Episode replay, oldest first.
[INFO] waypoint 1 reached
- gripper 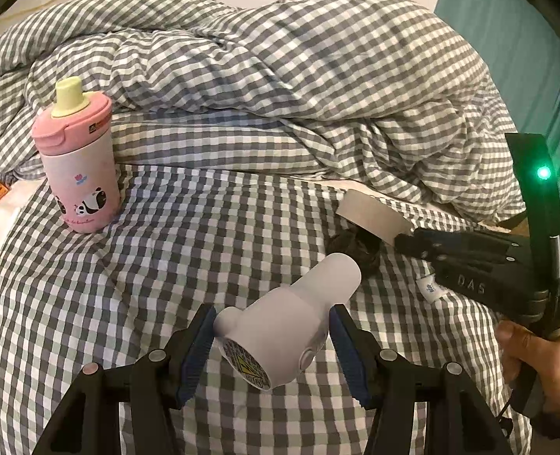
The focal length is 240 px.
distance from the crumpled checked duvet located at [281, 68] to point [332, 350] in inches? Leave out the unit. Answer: 11.0
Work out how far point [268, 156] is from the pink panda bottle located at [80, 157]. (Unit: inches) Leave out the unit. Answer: 8.6
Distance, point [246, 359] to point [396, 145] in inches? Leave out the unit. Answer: 13.6
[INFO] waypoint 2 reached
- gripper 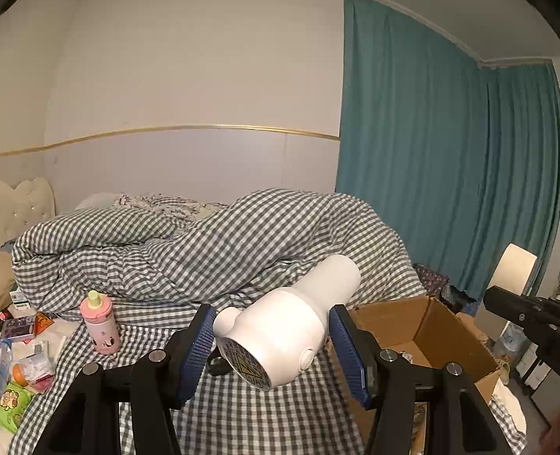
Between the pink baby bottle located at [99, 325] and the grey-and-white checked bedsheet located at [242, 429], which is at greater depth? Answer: pink baby bottle
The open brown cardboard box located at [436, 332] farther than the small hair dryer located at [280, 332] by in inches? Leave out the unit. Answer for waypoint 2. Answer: 14.1
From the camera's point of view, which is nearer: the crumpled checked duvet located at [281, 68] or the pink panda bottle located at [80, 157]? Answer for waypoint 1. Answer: pink panda bottle
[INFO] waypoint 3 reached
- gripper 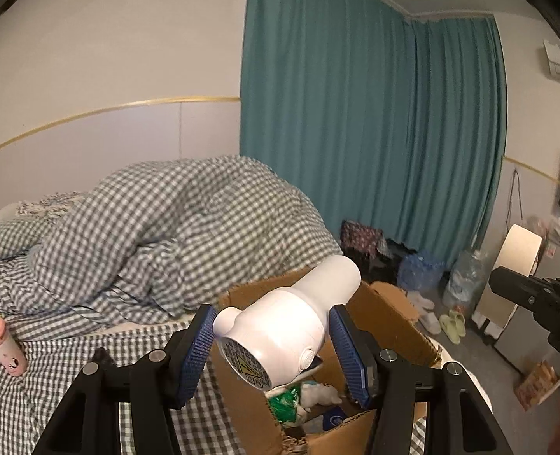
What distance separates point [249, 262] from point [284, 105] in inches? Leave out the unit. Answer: 47.3
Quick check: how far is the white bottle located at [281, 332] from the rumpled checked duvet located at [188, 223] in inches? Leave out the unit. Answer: 18.4
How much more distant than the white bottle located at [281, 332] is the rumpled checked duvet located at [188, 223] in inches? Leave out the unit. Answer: 16.4
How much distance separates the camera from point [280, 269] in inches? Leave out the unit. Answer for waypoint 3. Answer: 22.6
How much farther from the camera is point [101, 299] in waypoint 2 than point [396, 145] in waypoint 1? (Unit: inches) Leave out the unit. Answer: 4.3
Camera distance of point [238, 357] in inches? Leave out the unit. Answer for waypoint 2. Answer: 3.8
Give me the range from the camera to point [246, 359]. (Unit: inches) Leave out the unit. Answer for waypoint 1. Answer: 3.7
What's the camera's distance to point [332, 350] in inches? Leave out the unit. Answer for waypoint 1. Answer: 6.8
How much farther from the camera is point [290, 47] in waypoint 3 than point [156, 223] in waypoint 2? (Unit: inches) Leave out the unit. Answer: 21.3
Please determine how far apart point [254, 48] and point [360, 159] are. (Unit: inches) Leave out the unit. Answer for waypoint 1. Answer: 8.6
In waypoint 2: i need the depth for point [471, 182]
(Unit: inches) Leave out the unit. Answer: 66.0
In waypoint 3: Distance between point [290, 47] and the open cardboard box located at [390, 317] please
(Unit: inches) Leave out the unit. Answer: 61.9
